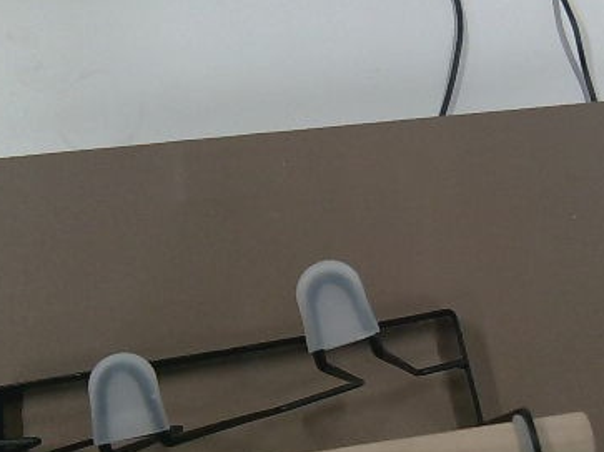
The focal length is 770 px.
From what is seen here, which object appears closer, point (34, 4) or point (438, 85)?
point (438, 85)

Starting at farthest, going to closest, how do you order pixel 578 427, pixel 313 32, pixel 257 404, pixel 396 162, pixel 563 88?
pixel 313 32
pixel 563 88
pixel 396 162
pixel 257 404
pixel 578 427

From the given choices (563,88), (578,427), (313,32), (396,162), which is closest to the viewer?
(578,427)

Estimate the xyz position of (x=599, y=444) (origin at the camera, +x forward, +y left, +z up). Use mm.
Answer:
(345, -139, -102)

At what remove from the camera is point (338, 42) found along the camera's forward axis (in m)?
0.538

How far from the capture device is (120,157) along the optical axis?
41.9 cm

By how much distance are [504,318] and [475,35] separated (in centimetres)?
23.5

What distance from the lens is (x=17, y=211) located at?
1.370 ft

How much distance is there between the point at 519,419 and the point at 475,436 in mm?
12

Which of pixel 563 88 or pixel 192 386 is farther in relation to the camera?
pixel 563 88

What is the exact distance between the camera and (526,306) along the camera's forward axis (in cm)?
36.8

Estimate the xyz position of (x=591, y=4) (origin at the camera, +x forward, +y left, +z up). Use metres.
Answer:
(0.522, -0.196, 0.151)

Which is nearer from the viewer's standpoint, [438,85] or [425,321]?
[425,321]

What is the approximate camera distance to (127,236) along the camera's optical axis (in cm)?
40.6

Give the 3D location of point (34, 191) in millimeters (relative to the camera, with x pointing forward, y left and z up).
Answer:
(419, 138, 17)

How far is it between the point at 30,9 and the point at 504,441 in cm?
50.2

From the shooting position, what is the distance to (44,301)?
1.321 feet

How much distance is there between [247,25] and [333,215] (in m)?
0.210

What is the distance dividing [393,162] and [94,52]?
26.3 cm

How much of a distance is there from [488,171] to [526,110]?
3.9 cm

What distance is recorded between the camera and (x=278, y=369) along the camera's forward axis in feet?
1.236

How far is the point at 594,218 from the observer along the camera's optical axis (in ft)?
1.231

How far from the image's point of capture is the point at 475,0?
53.3cm
